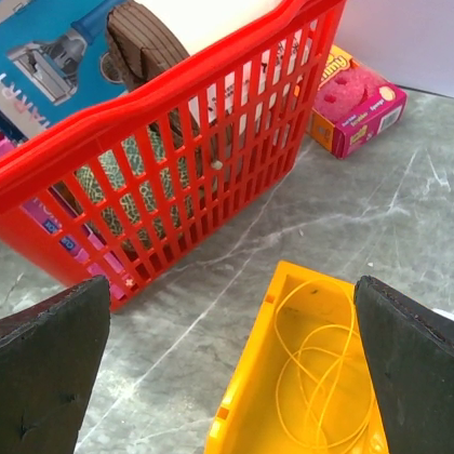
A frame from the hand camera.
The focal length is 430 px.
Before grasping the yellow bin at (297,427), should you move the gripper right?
yes

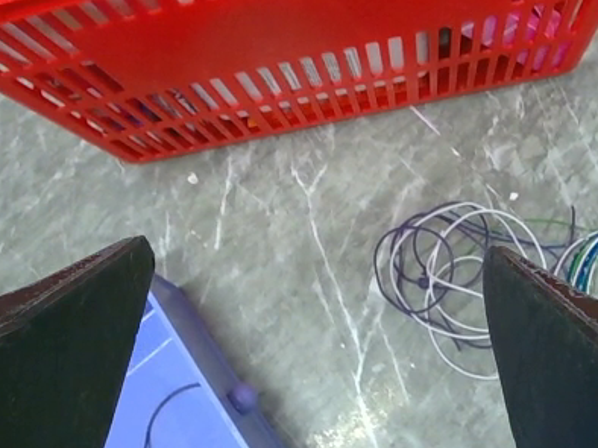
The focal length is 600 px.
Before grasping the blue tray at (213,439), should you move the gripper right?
no

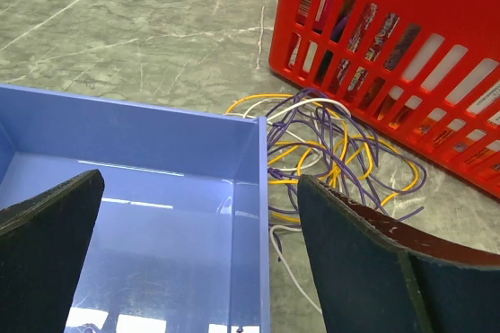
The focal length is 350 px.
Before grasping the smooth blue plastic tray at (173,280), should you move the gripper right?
no

